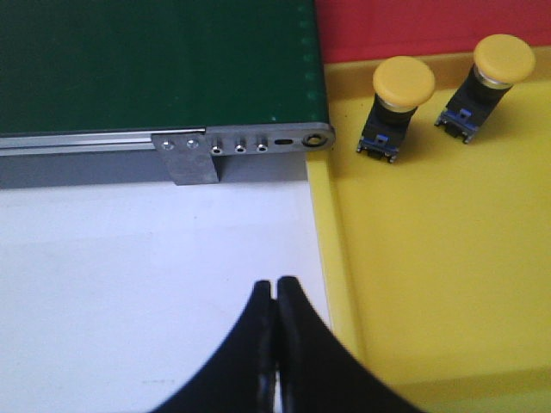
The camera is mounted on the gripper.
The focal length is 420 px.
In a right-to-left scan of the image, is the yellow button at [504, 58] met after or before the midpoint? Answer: Before
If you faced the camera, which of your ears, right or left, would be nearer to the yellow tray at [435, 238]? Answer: Left
